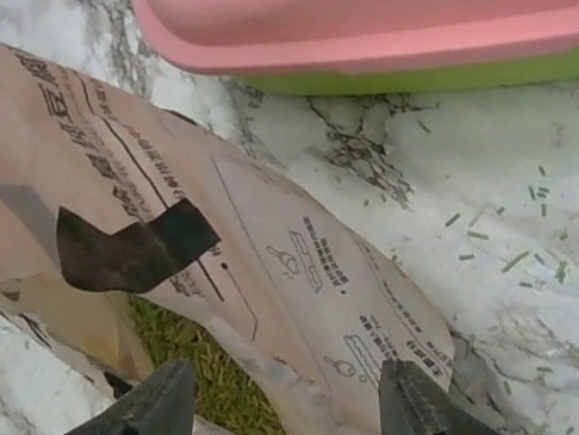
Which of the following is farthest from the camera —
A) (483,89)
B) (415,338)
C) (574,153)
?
(483,89)

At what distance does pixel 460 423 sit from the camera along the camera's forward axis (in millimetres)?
100

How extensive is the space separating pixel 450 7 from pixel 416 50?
0.02 meters

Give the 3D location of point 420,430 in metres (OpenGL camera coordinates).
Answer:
(0.020, -0.033, -0.100)

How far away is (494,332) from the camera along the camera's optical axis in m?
0.32

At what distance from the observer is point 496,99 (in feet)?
1.17

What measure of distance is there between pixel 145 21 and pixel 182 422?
11.09 inches

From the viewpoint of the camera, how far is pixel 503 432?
0.30 meters

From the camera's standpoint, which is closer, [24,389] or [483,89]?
[483,89]

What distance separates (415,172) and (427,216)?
1.04 inches

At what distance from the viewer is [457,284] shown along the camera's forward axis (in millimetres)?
334

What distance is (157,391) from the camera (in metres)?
0.12

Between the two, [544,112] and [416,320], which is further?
[544,112]

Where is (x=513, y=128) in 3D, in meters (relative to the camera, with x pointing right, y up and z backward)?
(0.116, 0.046, -0.347)

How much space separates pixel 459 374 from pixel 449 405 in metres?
0.22

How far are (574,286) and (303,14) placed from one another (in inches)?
6.93

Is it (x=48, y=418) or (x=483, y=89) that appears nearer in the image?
(x=483, y=89)

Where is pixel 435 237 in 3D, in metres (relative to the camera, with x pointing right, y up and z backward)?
(0.076, -0.011, -0.347)

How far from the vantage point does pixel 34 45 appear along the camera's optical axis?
1.783ft

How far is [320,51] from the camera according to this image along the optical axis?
0.31 m

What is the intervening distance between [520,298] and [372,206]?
9.5 centimetres

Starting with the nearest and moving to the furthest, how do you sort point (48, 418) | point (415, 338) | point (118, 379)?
point (118, 379)
point (415, 338)
point (48, 418)

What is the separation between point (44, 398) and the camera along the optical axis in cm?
43.1
